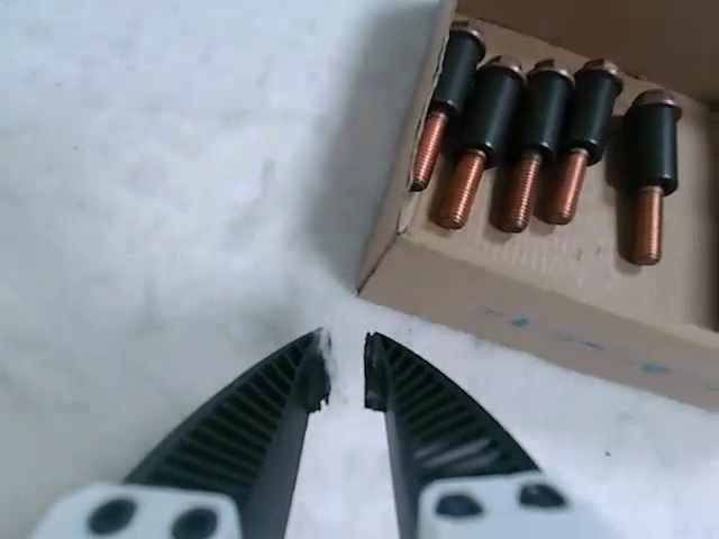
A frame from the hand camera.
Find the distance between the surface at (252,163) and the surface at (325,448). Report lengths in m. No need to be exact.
0.11 meters
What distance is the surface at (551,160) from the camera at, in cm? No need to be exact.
22 centimeters
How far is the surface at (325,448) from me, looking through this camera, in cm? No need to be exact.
18 centimeters
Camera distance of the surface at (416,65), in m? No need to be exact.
0.23 meters
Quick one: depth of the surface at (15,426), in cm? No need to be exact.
16 centimeters
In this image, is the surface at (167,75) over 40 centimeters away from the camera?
No
